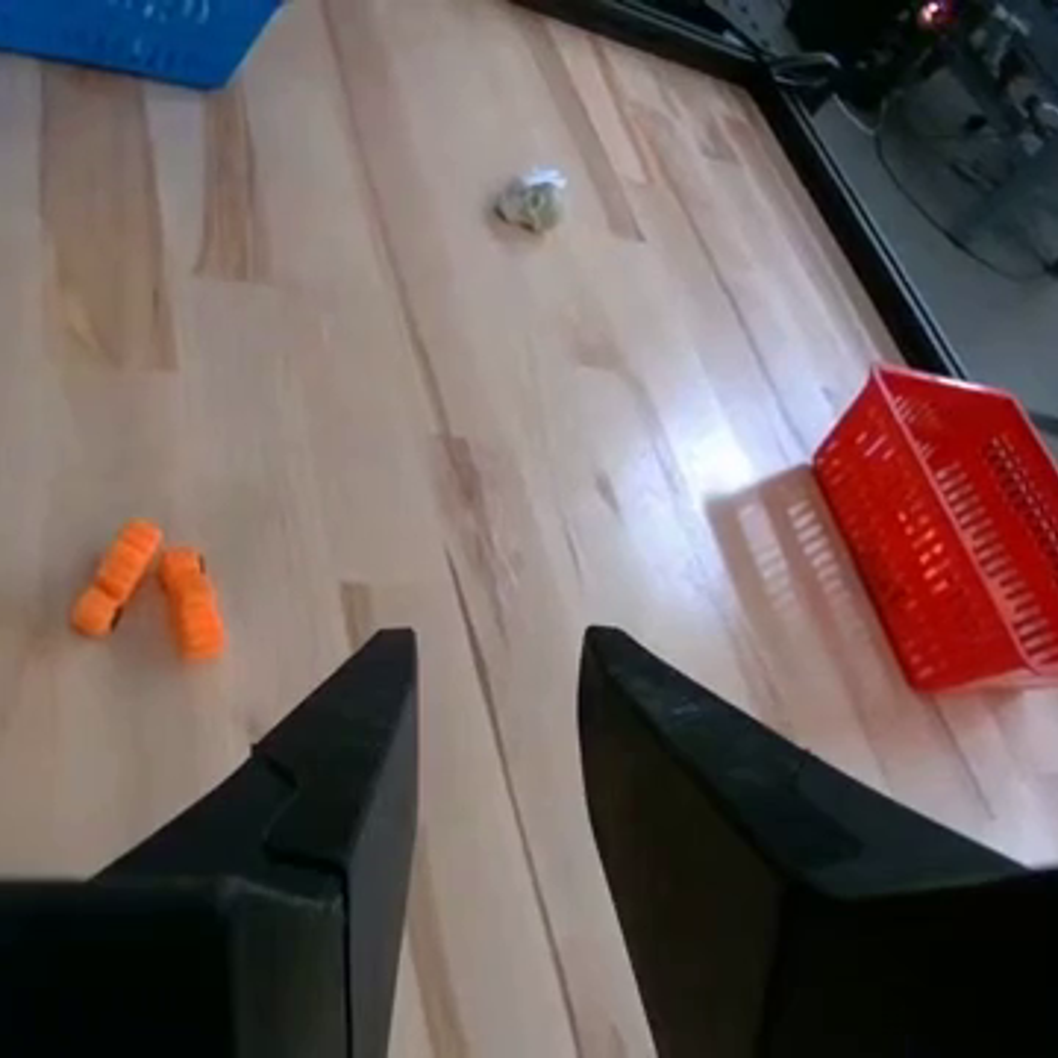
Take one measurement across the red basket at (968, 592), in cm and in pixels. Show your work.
Real span ≈ 14.4 cm
Edges: (868, 384), (1048, 681)
Span in the image = √((1048 - 868)² + (681 - 384)²) = 347 px
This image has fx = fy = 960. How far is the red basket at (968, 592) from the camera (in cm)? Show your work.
Depth = focal length · real span / span in the image = 960 · 14.4 / 347 = 39.8 cm
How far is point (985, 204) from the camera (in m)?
3.084
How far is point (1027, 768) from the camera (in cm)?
42.0
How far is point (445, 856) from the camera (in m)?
0.278
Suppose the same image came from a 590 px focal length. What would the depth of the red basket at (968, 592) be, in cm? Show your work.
Depth = focal length · real span / span in the image = 590 · 14.4 / 347 = 24.5 cm
